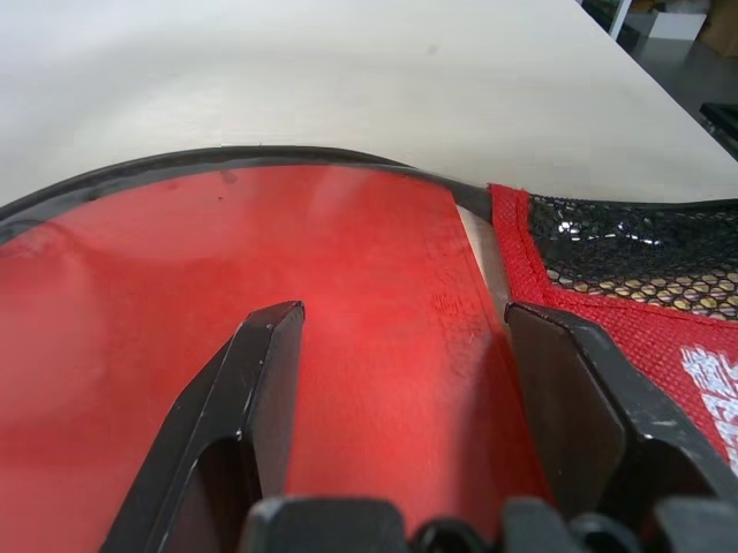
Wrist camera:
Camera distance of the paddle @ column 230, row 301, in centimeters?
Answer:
11.6 centimeters.
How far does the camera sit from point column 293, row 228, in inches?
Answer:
5.3 inches.
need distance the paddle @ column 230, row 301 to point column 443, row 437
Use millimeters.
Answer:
62 millimeters.
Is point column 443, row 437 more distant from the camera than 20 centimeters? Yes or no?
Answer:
No.
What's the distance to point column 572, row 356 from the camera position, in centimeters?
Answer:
7.3 centimeters.
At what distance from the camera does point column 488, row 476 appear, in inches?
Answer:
3.4 inches.
